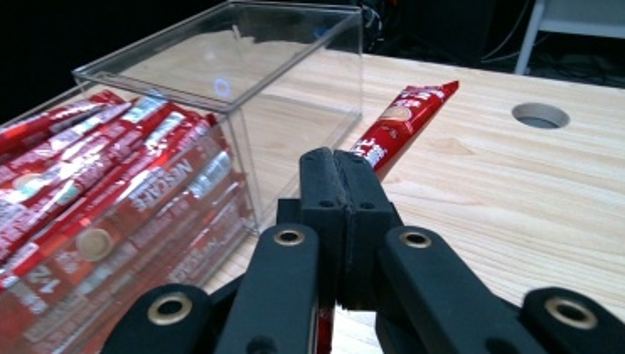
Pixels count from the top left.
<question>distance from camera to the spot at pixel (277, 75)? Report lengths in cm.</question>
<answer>Approx. 23 centimetres</answer>
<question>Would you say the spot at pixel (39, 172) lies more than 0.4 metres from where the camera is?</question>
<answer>No</answer>
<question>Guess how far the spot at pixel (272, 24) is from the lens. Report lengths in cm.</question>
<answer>Approx. 37 centimetres</answer>
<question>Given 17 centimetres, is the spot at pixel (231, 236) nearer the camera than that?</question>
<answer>No</answer>
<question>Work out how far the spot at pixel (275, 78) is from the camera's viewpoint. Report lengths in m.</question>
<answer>Approx. 0.23 metres</answer>
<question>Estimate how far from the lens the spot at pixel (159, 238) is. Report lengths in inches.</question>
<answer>Approx. 8 inches</answer>
